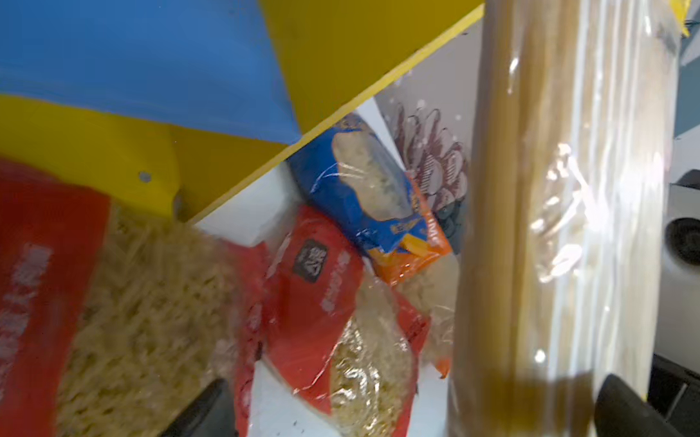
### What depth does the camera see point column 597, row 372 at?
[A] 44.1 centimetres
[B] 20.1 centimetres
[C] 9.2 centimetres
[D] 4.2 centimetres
[C] 9.2 centimetres

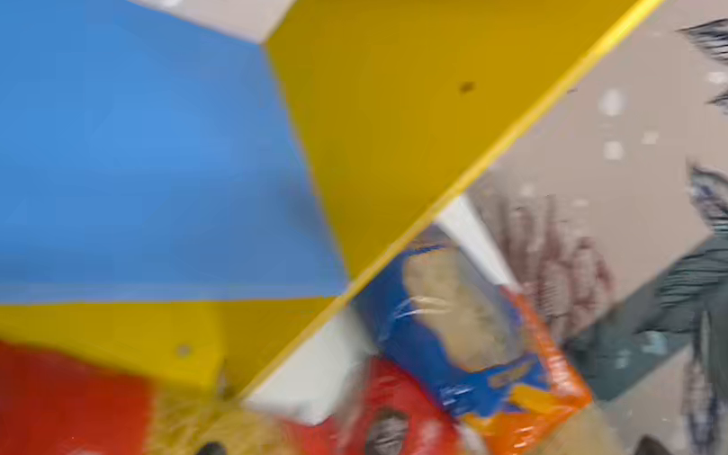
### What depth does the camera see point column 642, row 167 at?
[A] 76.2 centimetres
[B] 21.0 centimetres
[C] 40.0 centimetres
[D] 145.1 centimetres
[A] 76.2 centimetres

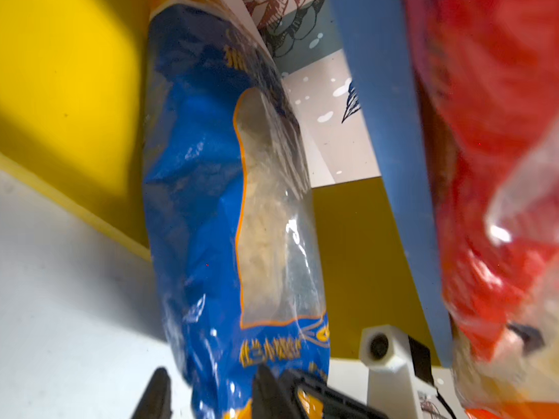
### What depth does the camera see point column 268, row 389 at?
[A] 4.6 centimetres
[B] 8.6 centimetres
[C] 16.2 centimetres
[B] 8.6 centimetres

